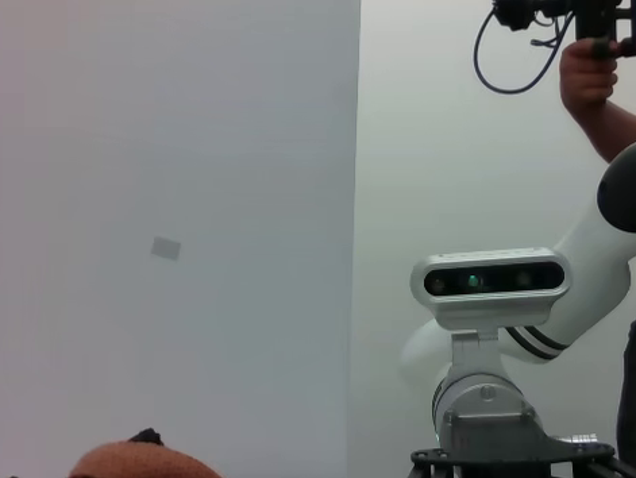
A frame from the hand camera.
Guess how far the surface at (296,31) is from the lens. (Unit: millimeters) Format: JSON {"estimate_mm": 877}
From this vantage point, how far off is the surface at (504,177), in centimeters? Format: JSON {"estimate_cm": 222.5}
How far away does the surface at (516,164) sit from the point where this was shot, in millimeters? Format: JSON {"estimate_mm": 2221}
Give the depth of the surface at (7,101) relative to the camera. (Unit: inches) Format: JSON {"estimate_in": 35.2}
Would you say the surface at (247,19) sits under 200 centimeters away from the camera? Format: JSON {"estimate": true}
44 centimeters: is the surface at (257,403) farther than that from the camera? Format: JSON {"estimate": true}
